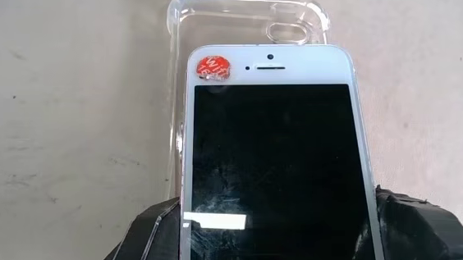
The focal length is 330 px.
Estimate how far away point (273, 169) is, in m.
0.095
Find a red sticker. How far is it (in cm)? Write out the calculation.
Position in the image: (213, 67)
Edges: (197, 66), (229, 68)
Span in pixels = √((229 − 197)² + (68 − 66)²) = 32 px
True span ≈ 1.0 cm
Depth = focal length × true span / span in pixels = 330 × 1.0 / 32 = 10.3 cm
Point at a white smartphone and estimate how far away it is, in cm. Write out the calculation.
Position in the image: (279, 192)
Edges: (182, 209), (376, 209)
Span in pixels = 376 − 182 = 194 px
True span ≈ 5.4 cm
Depth = focal length × true span / span in pixels = 330 × 5.4 / 194 = 9.2 cm
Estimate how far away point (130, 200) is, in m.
0.102
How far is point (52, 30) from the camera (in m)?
0.112
